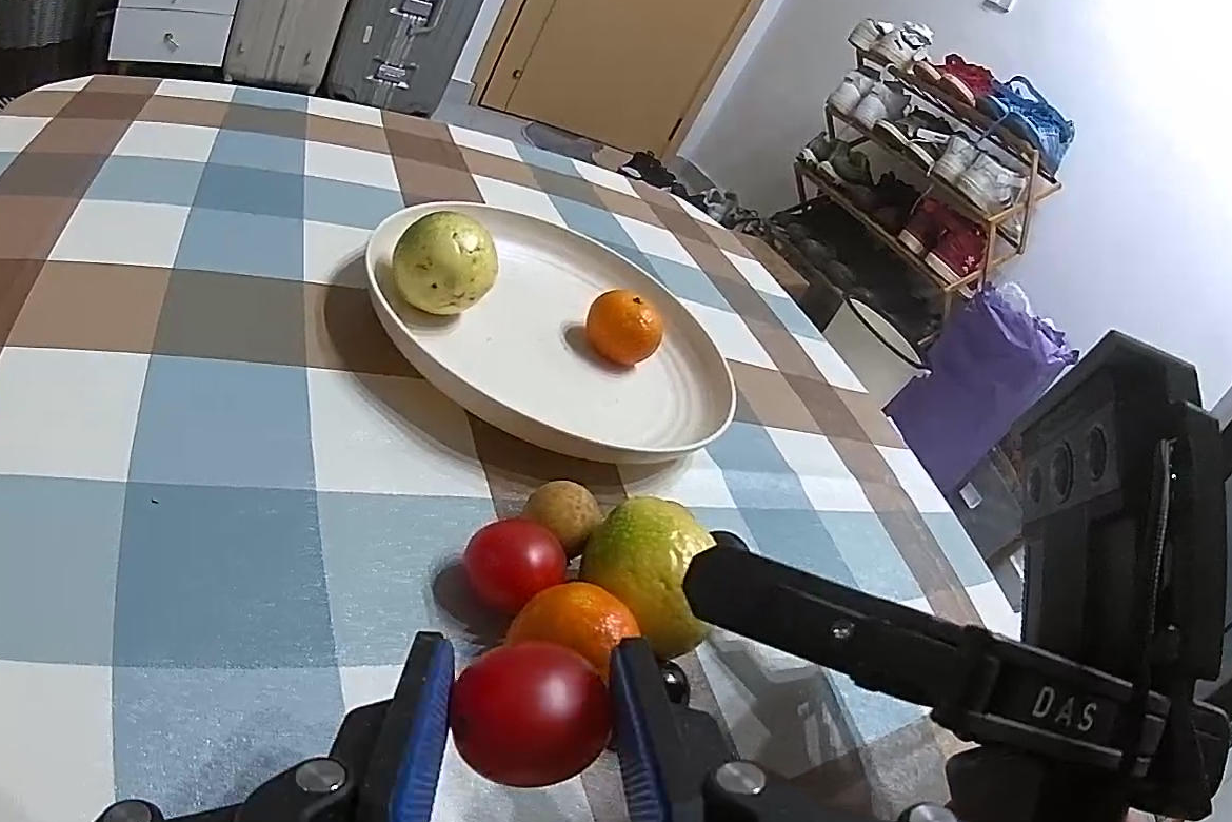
1. As seen in the photo, which lies farther from the camera: the cream plate or the shoe rack? Use a full sentence.
Comparing the cream plate with the shoe rack, the object at greater depth is the shoe rack.
2. gripper aperture needed for the orange fruit @ x=621, y=327? Tell me briefly.
The breadth of the orange fruit @ x=621, y=327 is about 40 mm.
3. How far back from the lens is the orange fruit @ x=621, y=327? Use a full sentence.
From the lens, the orange fruit @ x=621, y=327 is about 320 mm away.
